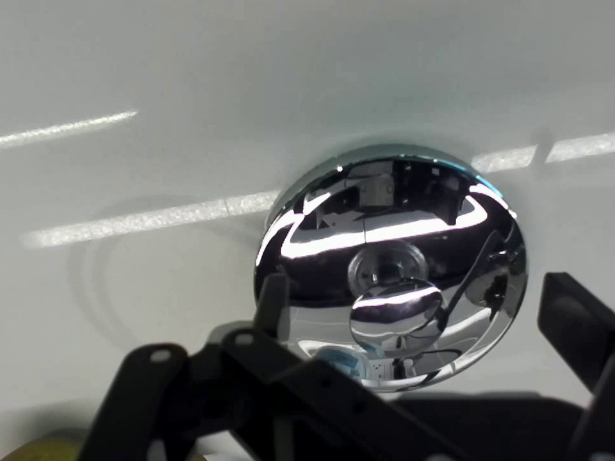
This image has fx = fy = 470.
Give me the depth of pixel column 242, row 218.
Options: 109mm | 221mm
221mm
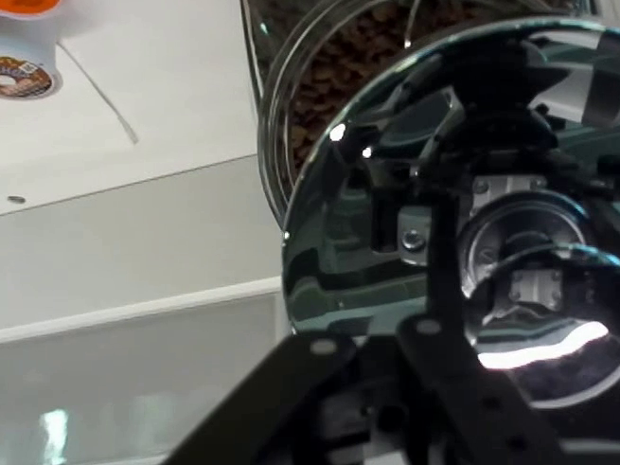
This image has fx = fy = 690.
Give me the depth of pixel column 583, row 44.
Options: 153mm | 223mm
153mm
